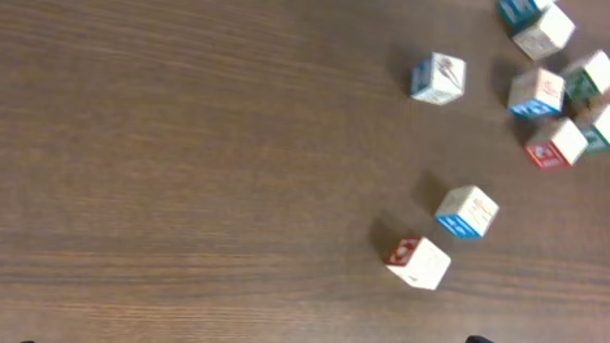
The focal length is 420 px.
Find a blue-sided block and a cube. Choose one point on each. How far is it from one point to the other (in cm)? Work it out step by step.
Blue-sided block: at (451, 221), depth ≈ 35.1 cm
Cube: at (416, 260), depth ≈ 32.5 cm
Difference in the image plane ≈ 5.0 cm
Depth difference = 35.1 - 32.5 = 2.6 cm
Straight-line distance = sqrt(difference in the image plane^2 + depth difference^2) = sqrt(5.0^2 + 2.6^2) = 5.6 cm
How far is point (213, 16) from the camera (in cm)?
33.2
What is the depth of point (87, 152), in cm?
30.0
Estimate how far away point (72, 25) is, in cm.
30.5
